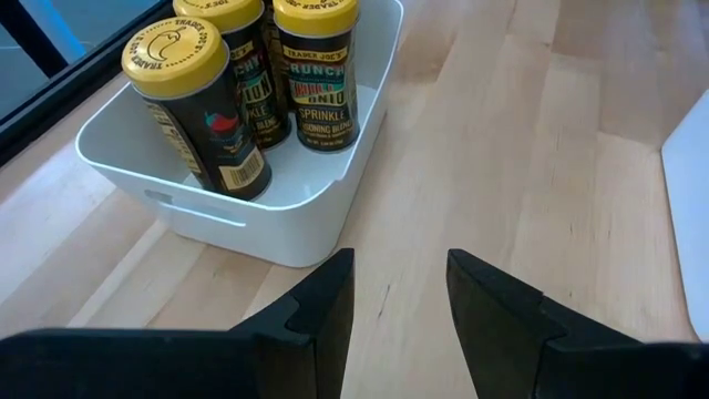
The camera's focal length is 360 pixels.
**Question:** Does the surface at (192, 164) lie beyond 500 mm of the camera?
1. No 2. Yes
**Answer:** 1.

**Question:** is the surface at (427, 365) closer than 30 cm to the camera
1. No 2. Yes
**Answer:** 2.

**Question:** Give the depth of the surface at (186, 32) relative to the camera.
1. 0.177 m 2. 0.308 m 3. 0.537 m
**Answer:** 1.

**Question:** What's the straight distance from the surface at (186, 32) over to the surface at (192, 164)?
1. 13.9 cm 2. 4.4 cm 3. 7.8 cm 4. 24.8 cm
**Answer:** 3.

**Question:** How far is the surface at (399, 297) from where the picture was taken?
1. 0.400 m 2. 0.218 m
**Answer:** 2.

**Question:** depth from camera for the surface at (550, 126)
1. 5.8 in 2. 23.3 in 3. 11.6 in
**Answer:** 3.

